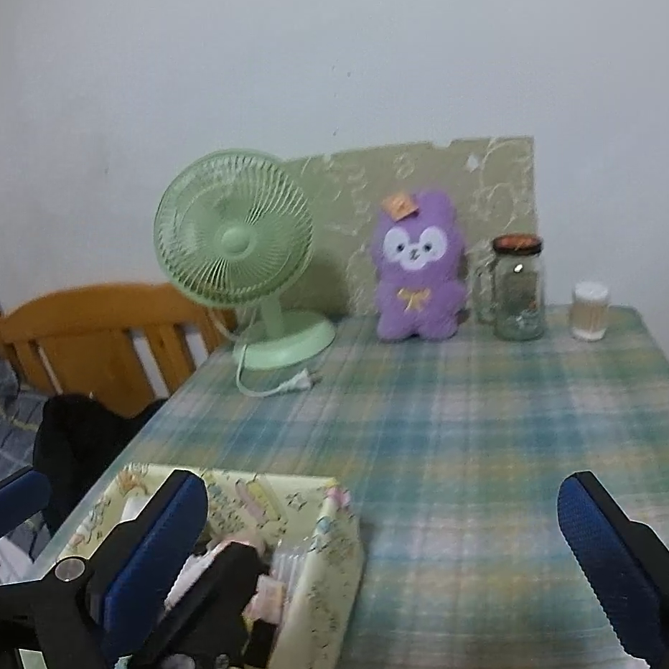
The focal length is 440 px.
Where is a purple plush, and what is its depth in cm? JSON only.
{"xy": [418, 251], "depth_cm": 61.4}
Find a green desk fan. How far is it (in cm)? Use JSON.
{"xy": [231, 225], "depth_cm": 50.3}
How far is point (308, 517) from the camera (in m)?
0.296
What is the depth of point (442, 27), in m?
0.516
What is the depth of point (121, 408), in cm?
99.0
